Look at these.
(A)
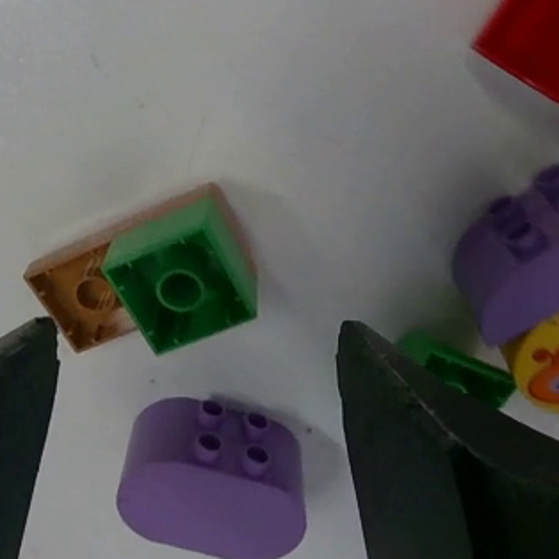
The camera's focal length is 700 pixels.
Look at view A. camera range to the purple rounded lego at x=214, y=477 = 0.219 meters
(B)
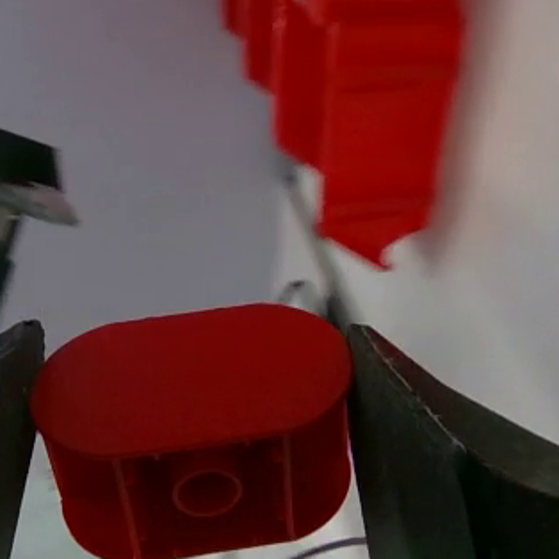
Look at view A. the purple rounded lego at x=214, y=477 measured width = 0.060 meters
